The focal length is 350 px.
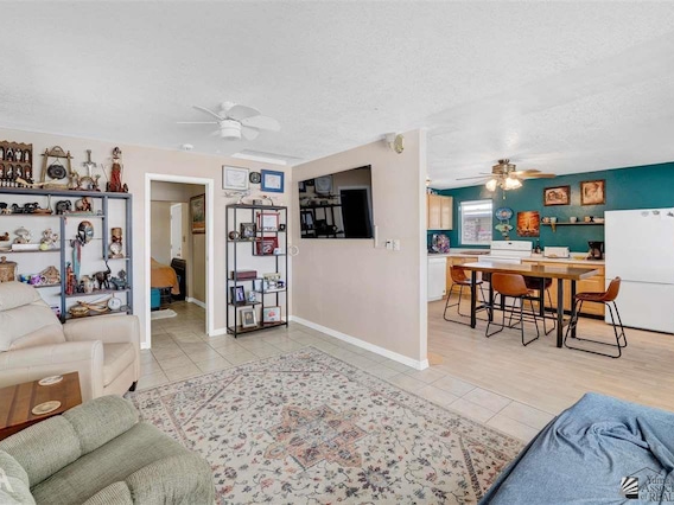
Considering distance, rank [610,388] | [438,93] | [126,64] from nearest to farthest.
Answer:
[126,64]
[438,93]
[610,388]

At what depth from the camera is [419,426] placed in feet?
7.95

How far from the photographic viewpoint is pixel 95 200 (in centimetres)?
380

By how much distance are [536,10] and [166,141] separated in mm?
3641

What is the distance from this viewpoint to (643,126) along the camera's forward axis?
3.45 m

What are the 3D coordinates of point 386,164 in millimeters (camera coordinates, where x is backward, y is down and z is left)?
(-3763, -961, -530)

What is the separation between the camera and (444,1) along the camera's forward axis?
5.23 ft

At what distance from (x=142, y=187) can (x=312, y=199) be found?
2083 mm

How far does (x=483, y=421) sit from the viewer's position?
2.51 m

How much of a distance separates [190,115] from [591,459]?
11.4 feet

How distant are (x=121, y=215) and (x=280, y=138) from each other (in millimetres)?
2065

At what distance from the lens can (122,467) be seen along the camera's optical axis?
1367 mm

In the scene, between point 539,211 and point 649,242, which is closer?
point 649,242

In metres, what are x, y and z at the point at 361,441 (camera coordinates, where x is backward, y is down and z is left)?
(-2.24, 1.23, -0.15)

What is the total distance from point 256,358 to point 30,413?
7.29 feet

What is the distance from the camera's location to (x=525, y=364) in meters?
3.62

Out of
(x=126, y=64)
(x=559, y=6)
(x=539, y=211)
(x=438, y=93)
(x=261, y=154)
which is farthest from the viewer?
(x=539, y=211)

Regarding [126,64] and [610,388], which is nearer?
[126,64]

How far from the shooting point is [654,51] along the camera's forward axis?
204 cm

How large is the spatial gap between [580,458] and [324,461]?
4.41ft

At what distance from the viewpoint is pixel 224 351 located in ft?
12.9

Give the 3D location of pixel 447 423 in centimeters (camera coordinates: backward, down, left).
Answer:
(-246, 121, -78)

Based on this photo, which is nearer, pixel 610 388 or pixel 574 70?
pixel 574 70
